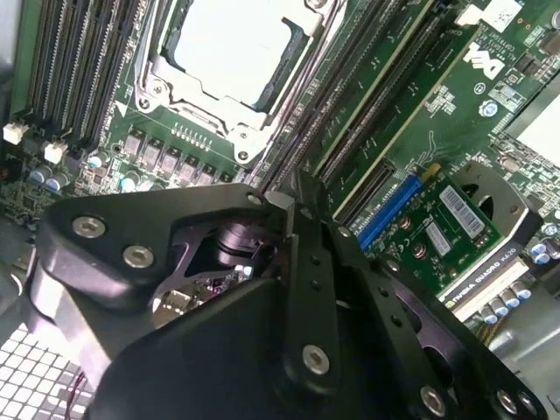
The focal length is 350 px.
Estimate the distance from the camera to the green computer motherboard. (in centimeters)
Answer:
The depth is 16.0 cm.
